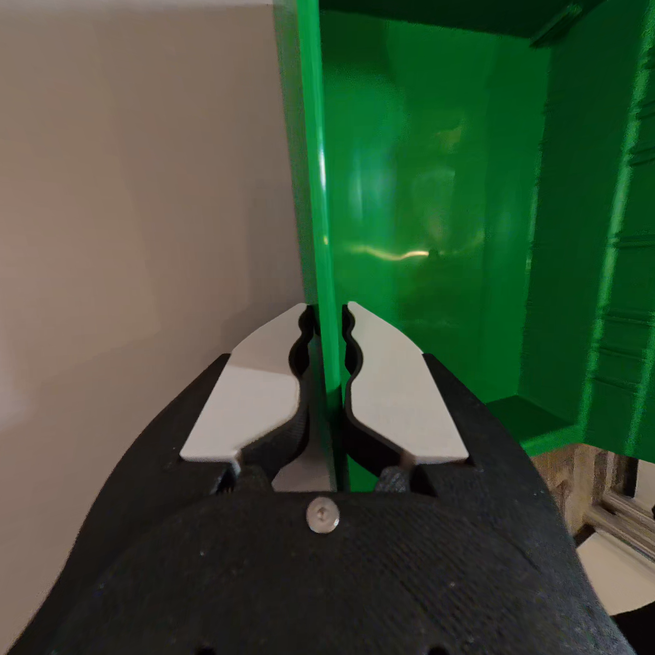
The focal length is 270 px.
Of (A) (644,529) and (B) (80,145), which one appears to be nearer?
(B) (80,145)

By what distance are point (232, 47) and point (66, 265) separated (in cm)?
13.3

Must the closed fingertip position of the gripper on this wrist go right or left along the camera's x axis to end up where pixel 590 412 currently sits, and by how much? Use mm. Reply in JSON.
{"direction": "right", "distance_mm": 193}

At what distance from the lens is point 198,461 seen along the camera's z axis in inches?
2.48

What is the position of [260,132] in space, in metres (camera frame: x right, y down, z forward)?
(-0.036, -0.105, 0.148)

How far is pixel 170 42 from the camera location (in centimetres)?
12.7

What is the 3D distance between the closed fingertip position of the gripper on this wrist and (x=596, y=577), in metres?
3.031

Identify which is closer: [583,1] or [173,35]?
[173,35]

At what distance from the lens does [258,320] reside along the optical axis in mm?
168

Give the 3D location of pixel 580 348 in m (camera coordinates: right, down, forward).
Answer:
(0.182, 0.015, 0.198)

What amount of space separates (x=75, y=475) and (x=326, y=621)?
6.97 inches

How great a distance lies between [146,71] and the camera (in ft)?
0.413

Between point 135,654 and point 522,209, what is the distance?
0.897 feet

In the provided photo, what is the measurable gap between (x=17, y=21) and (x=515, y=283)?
0.305 m

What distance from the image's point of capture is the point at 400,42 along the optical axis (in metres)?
0.158

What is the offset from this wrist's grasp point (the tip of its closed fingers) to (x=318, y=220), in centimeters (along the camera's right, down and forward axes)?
(-0.2, -2.4, -5.8)

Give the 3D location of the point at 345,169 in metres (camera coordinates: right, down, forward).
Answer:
(0.010, -0.094, 0.163)

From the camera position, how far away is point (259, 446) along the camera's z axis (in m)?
0.066

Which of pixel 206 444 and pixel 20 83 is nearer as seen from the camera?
pixel 206 444

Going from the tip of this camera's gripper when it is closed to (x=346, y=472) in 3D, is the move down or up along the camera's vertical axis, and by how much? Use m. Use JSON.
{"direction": "down", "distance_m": 0.069}

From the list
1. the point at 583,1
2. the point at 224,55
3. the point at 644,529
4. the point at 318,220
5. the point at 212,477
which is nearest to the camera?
the point at 212,477

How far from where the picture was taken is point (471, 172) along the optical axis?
187 millimetres

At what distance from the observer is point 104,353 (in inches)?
5.57

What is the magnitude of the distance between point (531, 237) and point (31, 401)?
0.330 m

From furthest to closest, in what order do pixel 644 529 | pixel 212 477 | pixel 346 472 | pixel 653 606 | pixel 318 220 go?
pixel 644 529
pixel 653 606
pixel 346 472
pixel 318 220
pixel 212 477

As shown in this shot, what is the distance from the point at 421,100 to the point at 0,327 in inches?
9.90

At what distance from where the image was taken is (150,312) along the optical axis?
14.6 cm
